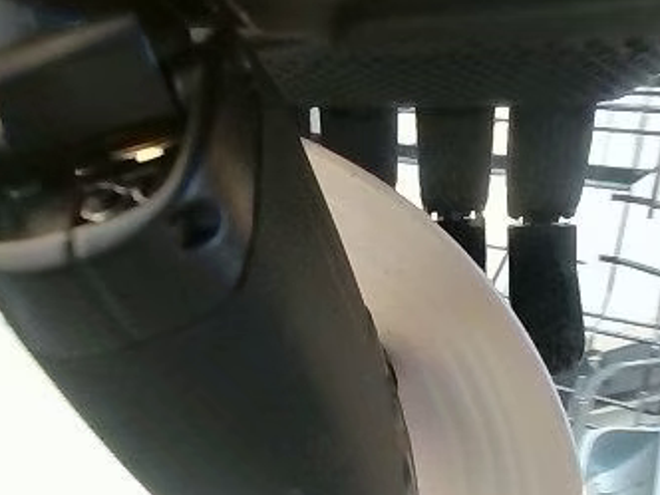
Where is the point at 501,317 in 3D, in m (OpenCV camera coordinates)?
(0.028, 0.011, 0.096)

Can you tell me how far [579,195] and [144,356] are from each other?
3.83 inches

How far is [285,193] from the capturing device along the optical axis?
63 millimetres

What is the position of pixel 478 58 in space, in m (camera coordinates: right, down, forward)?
(0.018, -0.022, 0.076)

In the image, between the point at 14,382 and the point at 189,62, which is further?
the point at 14,382

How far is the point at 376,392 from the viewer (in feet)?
0.27

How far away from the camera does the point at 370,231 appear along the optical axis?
0.11 m

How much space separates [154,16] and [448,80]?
0.04m

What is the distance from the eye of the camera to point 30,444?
153 mm

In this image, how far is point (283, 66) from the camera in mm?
76

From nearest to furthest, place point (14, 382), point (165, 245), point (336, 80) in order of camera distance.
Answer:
point (165, 245) → point (336, 80) → point (14, 382)

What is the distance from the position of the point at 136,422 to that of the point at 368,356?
30 mm

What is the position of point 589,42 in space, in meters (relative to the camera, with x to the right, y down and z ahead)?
(0.027, -0.021, 0.064)

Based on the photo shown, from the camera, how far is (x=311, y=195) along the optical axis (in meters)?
0.07

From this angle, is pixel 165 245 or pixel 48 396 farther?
pixel 48 396

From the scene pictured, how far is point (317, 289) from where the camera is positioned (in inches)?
2.66

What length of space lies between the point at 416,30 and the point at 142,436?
5.0cm

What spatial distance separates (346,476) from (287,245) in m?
0.04

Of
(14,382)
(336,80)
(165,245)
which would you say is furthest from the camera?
(14,382)

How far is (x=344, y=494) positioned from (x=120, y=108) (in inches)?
2.13

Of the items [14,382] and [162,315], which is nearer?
[162,315]

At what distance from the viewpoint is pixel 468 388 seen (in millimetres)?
109

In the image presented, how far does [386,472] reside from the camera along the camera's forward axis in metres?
0.09
